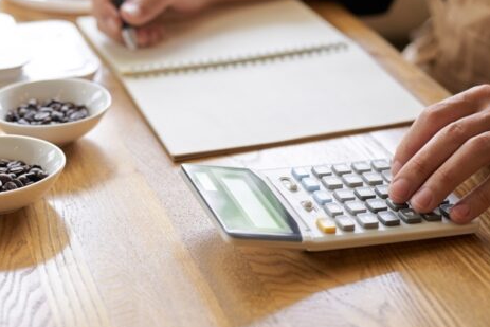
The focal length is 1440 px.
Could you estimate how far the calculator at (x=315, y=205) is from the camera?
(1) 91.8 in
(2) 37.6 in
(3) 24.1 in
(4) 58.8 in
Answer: 2
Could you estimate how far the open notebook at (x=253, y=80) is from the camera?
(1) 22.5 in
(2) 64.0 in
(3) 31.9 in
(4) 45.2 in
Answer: 4
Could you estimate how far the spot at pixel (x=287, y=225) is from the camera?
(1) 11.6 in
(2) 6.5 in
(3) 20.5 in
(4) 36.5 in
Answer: 4
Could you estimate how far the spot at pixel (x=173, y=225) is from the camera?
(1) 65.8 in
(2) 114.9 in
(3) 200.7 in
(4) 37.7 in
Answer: 4
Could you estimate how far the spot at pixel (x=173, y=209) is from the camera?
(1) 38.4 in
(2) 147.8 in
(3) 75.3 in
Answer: 1
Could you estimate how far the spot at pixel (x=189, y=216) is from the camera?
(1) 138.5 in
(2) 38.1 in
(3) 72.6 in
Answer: 2
